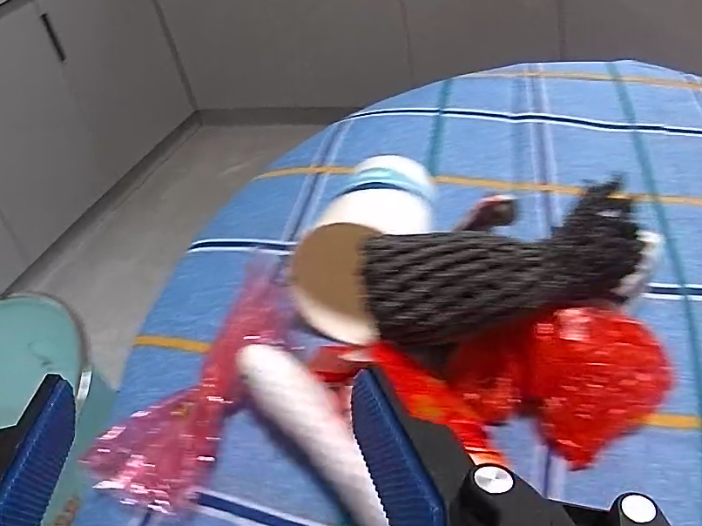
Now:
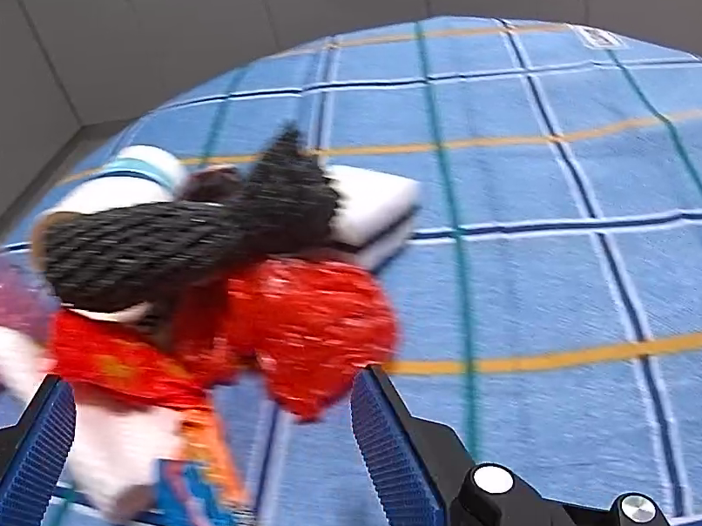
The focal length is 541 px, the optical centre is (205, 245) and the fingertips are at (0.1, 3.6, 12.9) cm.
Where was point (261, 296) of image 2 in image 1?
[565, 342]
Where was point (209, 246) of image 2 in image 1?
[541, 288]
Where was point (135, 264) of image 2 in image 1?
[477, 300]
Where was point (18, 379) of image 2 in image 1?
[299, 411]
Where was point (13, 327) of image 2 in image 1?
[275, 347]
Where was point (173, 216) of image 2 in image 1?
[505, 252]
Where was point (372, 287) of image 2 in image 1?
[653, 343]
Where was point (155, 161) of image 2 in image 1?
[414, 177]
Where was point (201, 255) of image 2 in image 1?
[533, 297]
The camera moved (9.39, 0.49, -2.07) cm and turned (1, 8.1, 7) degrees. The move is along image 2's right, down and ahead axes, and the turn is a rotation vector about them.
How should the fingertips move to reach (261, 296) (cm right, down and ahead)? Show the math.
In image 1: (565, 342)
Lens distortion: too large to triangulate
Depth by eye ≈ 20.6 cm
Right of the camera = (x - centre x) × depth / focal length = (261 - 205) × 20.6 / 541 = 2.1 cm
Down from the camera = (y - centre y) × depth / focal length = (296 - 245) × 20.6 / 541 = 1.9 cm
From the fingertips = (right, down, depth) - fingertips = (2.1, 1.9, 20.6) - (0.1, 3.6, 12.9) = (2.0, -1.7, 7.7) cm
If I closed now, would that point be between the fingertips? no
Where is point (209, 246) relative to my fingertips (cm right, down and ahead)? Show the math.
In image 1: (541, 288)
Lens distortion: too large to triangulate
Depth by eye ≈ 19.9 cm
Right of the camera = (x - centre x) × depth / focal length = (209 - 205) × 19.9 / 541 = 0.1 cm
Down from the camera = (y - centre y) × depth / focal length = (246 - 245) × 19.9 / 541 = 0.0 cm
From the fingertips = (right, down, depth) - fingertips = (0.1, 0.0, 19.9) - (0.1, 3.6, 12.9) = (0.0, -3.6, 7.0) cm
If I closed now, would that point be between the fingertips? no
